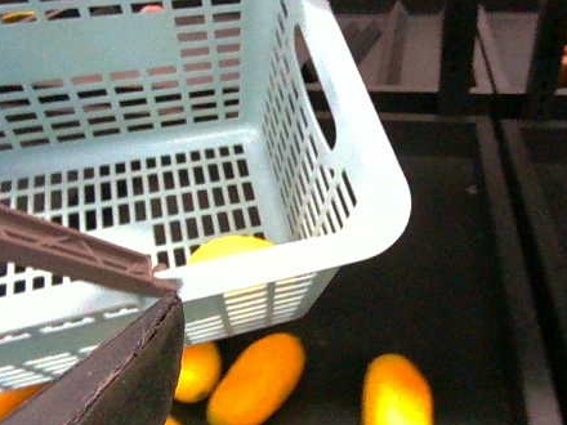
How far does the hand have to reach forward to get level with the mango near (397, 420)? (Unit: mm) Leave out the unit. 201
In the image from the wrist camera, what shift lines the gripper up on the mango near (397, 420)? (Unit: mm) right 29, down 302
